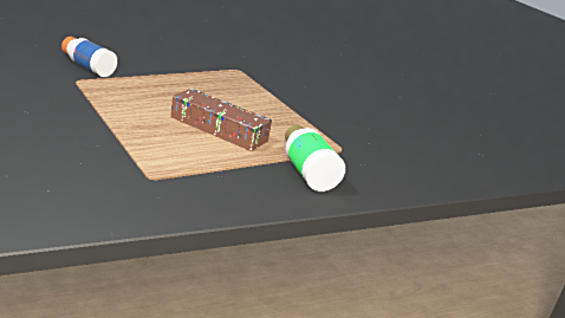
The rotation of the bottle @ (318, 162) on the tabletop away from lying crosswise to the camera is 69 deg.
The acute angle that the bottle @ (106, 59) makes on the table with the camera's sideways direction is 38 deg.
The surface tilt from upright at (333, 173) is 0 deg.
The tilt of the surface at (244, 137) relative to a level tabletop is 90 deg.
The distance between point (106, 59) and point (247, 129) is 305 mm.
